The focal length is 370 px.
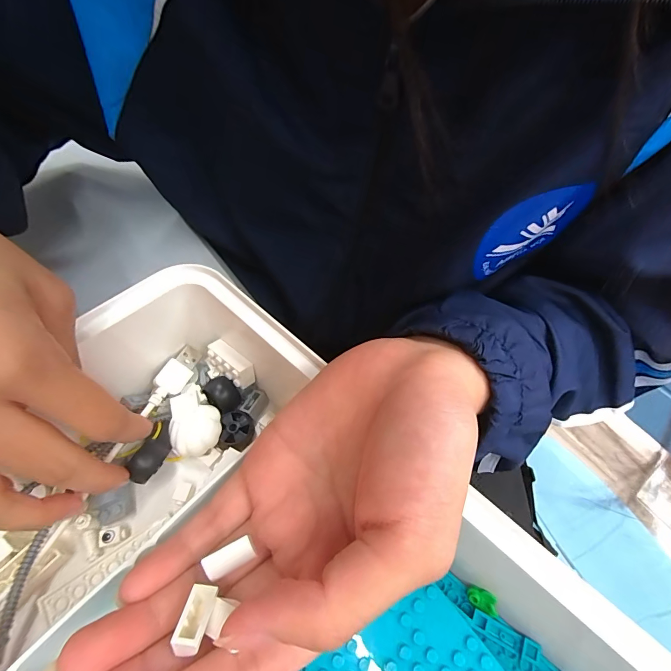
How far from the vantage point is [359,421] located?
0.14m

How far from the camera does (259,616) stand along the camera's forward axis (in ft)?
0.31

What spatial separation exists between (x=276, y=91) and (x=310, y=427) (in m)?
0.18

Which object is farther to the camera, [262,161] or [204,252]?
[204,252]

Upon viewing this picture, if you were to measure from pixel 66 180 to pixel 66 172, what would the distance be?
10mm

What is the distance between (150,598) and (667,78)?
0.850 feet

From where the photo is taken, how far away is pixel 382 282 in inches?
9.74

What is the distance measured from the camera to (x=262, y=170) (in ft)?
0.81

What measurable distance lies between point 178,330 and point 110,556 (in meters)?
0.12

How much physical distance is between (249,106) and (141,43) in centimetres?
6.0

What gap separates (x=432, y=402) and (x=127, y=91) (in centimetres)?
25.1

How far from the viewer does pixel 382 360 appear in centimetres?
14.2

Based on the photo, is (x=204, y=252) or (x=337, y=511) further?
(x=204, y=252)

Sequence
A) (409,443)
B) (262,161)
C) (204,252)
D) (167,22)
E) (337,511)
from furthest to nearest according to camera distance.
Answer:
(204,252) > (262,161) > (167,22) > (337,511) > (409,443)

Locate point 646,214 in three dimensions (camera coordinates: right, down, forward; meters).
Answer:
(0.158, -0.061, 0.183)

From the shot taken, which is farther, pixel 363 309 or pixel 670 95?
pixel 363 309

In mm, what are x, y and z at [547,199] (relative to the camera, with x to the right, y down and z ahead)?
(101, -64, 173)

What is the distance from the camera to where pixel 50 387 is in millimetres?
135

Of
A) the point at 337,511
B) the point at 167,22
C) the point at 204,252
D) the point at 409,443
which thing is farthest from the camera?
the point at 204,252

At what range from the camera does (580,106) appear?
0.509 feet

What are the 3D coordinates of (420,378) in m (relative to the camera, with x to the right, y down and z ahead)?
(0.030, 0.015, 0.126)

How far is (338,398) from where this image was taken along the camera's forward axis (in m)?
0.14

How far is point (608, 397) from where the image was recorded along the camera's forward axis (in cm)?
25.5
